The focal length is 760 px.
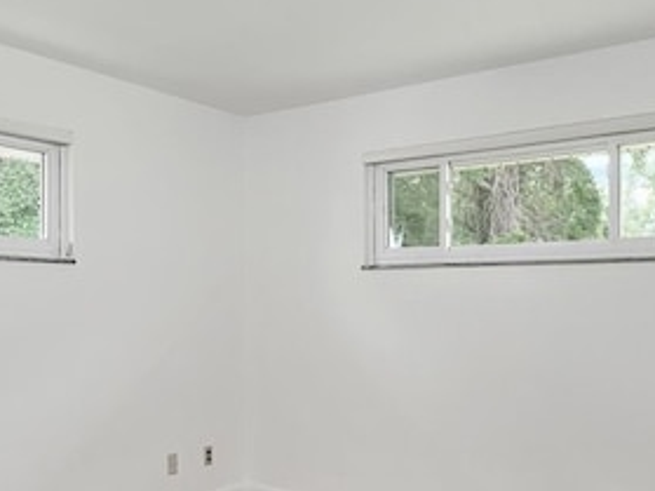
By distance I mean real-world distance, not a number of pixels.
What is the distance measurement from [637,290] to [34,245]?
2.82 meters

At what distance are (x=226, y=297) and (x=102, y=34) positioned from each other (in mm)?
1849

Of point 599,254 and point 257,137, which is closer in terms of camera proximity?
point 599,254

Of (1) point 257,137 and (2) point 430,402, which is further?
(1) point 257,137

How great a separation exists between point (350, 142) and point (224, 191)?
85cm

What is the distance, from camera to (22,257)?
3.51 m

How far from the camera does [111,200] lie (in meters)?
3.96

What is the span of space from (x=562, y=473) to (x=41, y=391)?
2518 mm

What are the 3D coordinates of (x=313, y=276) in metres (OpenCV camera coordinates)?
(-0.09, 0.19, 4.54)

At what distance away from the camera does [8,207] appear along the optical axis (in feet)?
11.7

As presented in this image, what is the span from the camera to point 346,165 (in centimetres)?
447

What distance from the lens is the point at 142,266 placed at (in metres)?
4.11

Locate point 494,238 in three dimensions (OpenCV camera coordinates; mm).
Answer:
(855, -25, 4044)

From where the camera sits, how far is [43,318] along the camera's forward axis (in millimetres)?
3557

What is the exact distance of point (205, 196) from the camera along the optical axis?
4.57m

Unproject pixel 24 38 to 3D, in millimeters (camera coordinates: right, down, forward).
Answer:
(-1362, -917, 3389)

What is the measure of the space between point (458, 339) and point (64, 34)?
2.41 meters

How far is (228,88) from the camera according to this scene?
13.9 feet

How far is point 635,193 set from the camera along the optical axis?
145 inches

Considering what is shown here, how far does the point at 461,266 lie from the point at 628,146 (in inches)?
37.7

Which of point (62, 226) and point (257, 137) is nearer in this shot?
point (62, 226)
